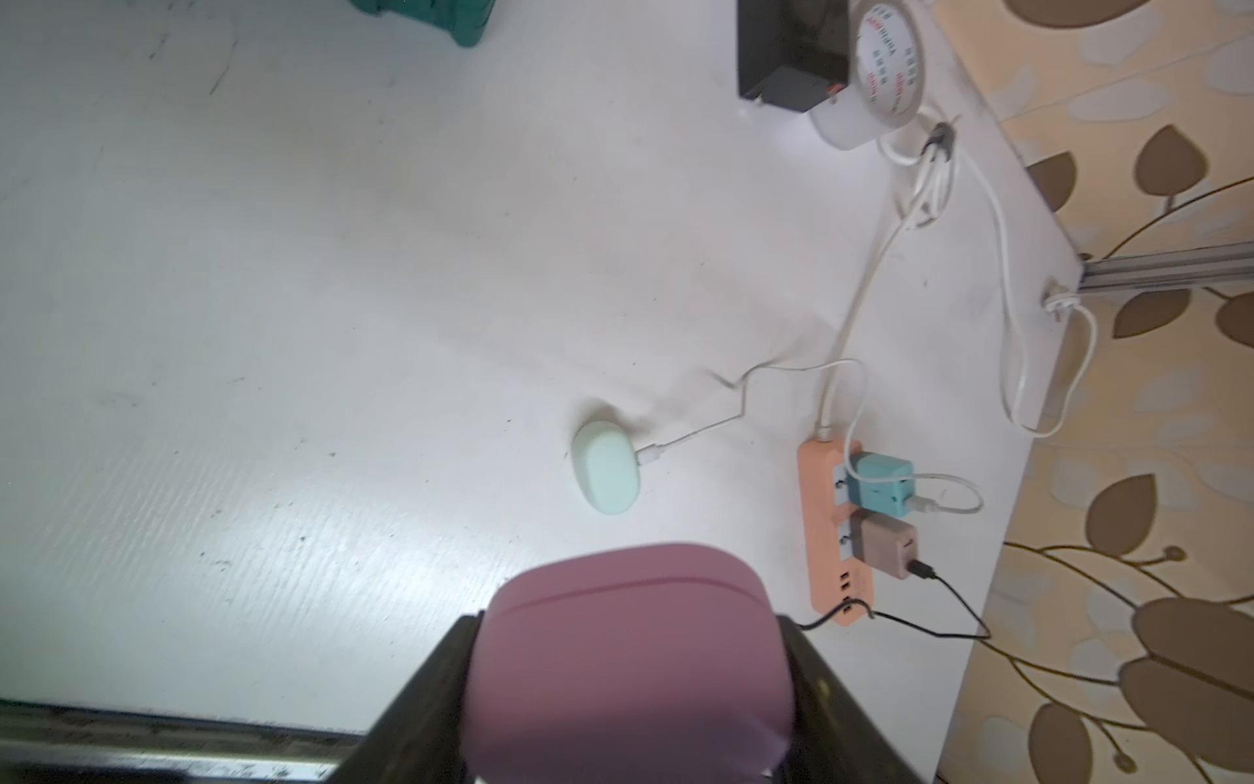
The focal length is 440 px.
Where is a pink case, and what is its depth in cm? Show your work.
Pixel: (629, 679)
Edges: (470, 664), (787, 664)
Span in pixels = 787 − 470 = 317 px
True span ≈ 5.3 cm
Depth = focal length × true span ÷ span in pixels = 440 × 5.3 ÷ 317 = 7.4 cm
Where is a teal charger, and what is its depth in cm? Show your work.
Pixel: (882, 496)
Edges: (873, 511), (887, 455)
Span in pixels = √((887 − 873)² + (511 − 455)²) = 58 px
True span ≈ 4.6 cm
Depth = focal length × true span ÷ span in pixels = 440 × 4.6 ÷ 58 = 34.9 cm
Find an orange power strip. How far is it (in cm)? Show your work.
Pixel: (838, 573)
Edges: (827, 441), (842, 601)
Span in pixels = √((842 − 827)² + (601 − 441)²) = 161 px
True span ≈ 13.9 cm
Depth = focal length × true span ÷ span in pixels = 440 × 13.9 ÷ 161 = 38.0 cm
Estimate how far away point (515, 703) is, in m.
0.07
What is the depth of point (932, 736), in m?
0.54
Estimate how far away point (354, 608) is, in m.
0.25
